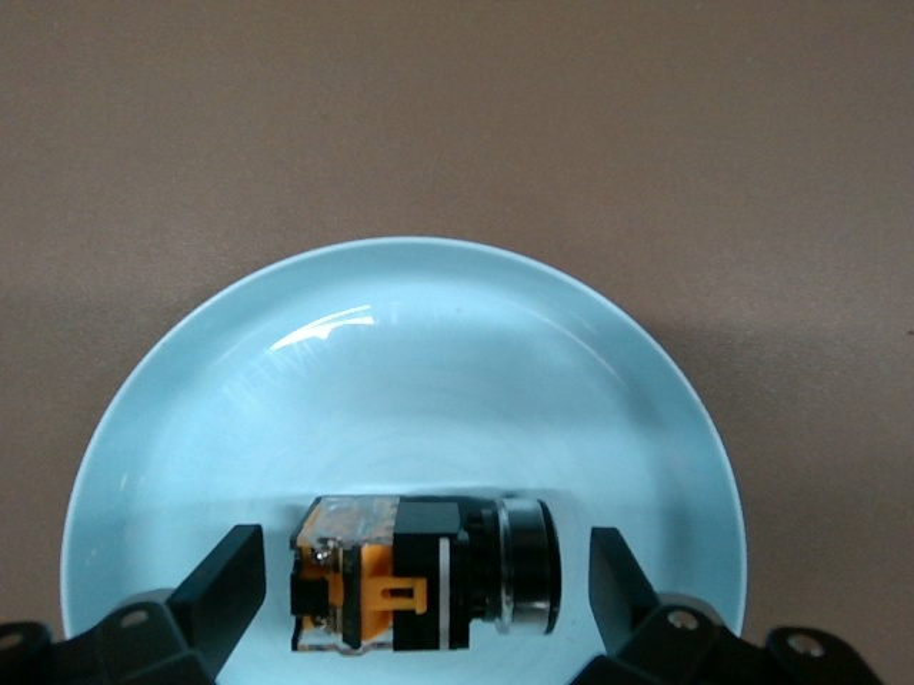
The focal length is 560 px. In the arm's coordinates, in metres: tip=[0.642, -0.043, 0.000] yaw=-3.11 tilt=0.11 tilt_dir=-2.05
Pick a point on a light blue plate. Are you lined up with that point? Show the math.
Light blue plate: at (389, 364)
Where the gripper would land: (426, 557)
Error right in the image ≈ -0.009 m
Error up in the image ≈ 0.058 m
Image right, in the arm's axes = (cos(yaw), sin(yaw)) = (cos(-3.11), sin(-3.11)) = (-1.000, -0.032)
Image up, in the arm's axes = (-sin(yaw), cos(yaw)) = (0.032, -1.000)
Move = error right × image right + error up × image up = -0.009 × (-1.000, -0.032) + 0.058 × (0.032, -1.000) = (0.011, -0.058) m
New position = tip + move = (0.642, -0.043) + (0.011, -0.058) = (0.653, -0.101) m
Distance to move = √(0.011² + (-0.058)²) = 0.059 m
Lined up (within 0.02 m)? 0.059 ≥ 0.02, so no
